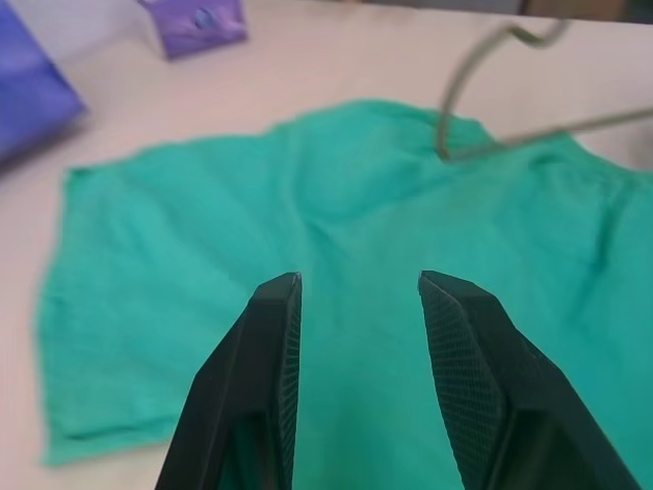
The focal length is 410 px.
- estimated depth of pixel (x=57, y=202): 342 millimeters.
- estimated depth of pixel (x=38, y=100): 374 millimeters.
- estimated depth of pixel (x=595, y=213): 240 millimeters.
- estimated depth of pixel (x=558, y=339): 201 millimeters.
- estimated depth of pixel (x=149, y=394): 204 millimeters.
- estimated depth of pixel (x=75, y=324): 239 millimeters.
